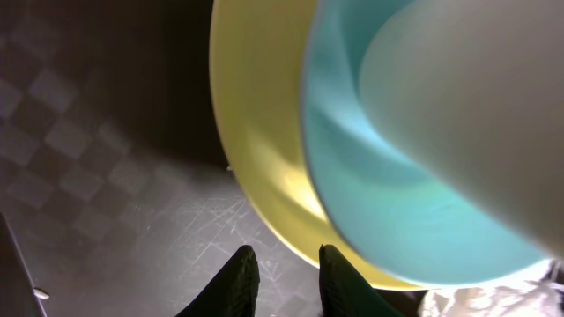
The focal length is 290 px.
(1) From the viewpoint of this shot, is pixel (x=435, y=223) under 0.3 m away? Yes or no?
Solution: Yes
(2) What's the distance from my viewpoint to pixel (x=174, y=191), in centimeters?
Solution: Around 11.6 cm
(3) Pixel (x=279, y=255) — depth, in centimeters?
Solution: Around 13.4 cm
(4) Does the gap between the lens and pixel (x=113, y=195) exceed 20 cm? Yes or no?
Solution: No
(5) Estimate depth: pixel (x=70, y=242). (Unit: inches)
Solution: Around 4.5 in
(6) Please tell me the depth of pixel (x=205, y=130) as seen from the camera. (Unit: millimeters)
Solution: Around 112 mm
